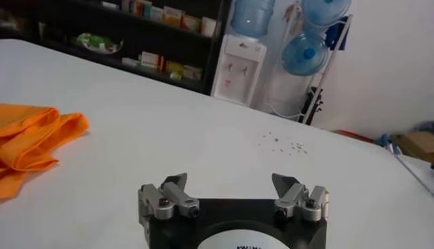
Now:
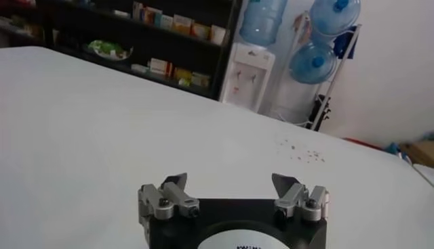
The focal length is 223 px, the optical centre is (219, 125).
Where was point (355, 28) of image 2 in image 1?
[346, 18]
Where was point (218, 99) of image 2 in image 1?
[209, 92]
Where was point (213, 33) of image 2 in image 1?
[204, 25]
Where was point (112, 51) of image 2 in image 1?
[102, 44]
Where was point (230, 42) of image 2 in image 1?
[222, 34]
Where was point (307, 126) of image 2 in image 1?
[299, 118]
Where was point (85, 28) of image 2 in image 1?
[72, 21]
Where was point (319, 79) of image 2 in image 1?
[310, 71]
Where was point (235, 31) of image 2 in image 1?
[227, 22]
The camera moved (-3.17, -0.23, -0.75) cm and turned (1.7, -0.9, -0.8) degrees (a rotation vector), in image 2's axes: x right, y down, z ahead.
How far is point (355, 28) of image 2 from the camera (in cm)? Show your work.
Same point in image 1: (346, 18)
Lens distortion: small
Without the rotation = (346, 18) rotated by (-1.7, 0.9, 0.8) degrees = (350, 27)
Shift in x = 350 - 355 = -5 px, too small to triangulate
Depth by eye ≈ 135.0 cm
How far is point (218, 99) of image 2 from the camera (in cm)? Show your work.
Same point in image 1: (209, 92)
Lens distortion: small
Without the rotation = (209, 92) rotated by (-1.7, 0.9, 0.8) degrees = (213, 99)
Shift in x = 213 - 218 = -5 px, too small to triangulate
Depth by eye ≈ 176.5 cm
